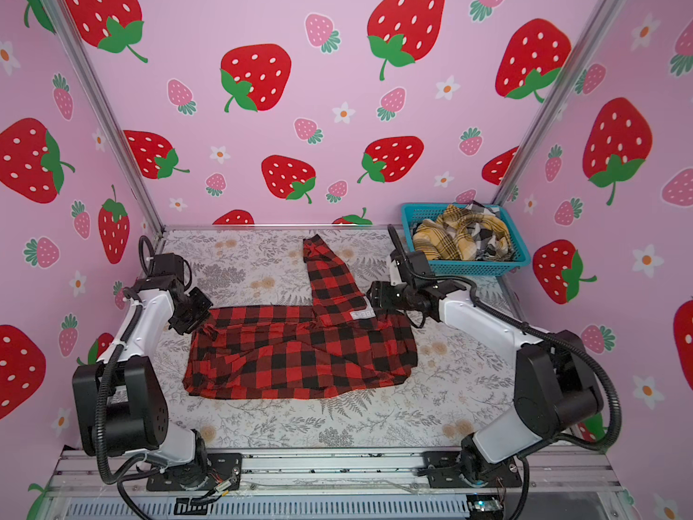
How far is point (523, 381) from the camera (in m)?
0.474
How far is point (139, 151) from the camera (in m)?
1.024
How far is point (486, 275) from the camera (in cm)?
108.3
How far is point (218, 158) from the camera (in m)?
1.061
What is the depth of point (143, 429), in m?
0.445
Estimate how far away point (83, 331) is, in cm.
83.1
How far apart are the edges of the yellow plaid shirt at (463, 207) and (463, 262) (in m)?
0.214
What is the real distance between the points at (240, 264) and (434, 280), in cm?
63.6
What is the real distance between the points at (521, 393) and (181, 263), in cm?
66.4
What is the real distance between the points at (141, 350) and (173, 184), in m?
0.770
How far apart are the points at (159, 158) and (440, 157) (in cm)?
87.1
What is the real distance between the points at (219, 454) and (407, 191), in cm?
94.5
